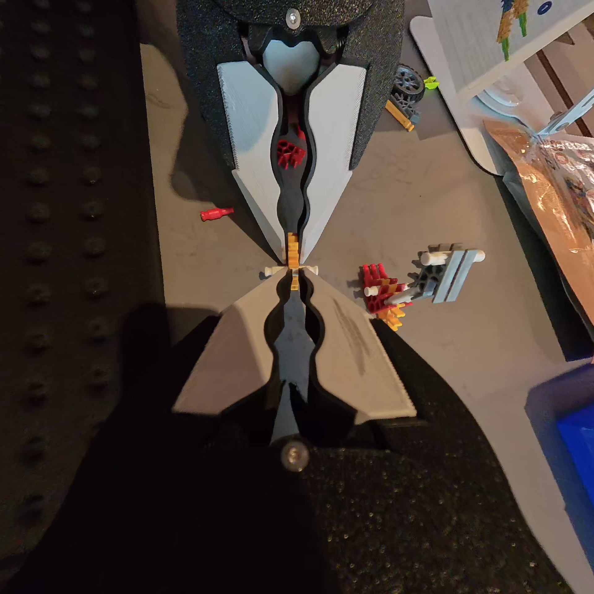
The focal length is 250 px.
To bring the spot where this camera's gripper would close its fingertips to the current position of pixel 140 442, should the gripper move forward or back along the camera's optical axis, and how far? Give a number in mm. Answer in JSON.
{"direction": "back", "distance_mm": 95}

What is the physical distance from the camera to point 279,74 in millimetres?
125

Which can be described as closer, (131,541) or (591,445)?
(131,541)

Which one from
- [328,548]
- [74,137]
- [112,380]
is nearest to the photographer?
[328,548]

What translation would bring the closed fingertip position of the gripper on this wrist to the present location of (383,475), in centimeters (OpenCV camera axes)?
(1.6, 5.0, -10.4)

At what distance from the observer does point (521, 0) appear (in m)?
0.17

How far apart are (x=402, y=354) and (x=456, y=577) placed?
0.164 ft

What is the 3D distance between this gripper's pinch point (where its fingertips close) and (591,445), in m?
0.21

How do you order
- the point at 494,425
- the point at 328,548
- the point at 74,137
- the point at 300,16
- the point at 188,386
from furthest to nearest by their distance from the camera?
the point at 494,425
the point at 74,137
the point at 300,16
the point at 188,386
the point at 328,548

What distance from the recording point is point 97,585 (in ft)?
0.12

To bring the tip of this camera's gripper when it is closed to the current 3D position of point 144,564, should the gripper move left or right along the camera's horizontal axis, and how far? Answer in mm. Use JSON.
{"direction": "left", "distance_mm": 24}

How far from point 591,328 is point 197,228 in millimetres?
304

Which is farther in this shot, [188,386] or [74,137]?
[74,137]

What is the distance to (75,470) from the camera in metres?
0.10

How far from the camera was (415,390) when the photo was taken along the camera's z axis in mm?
69

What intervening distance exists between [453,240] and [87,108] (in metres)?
0.28

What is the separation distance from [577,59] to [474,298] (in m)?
0.49

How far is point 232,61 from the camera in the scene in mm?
105

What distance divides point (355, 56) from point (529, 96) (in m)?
0.36

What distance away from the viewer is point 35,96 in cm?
14.2

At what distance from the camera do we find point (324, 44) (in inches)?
4.04

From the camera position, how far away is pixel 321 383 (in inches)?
2.80

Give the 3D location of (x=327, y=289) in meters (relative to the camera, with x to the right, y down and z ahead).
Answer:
(0.014, -0.003, 0.114)

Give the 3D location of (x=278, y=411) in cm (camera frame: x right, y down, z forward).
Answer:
(-1.1, 6.7, 14.6)

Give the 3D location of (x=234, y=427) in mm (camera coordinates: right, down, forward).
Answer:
(-15, 31, 60)

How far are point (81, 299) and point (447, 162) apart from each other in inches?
12.22
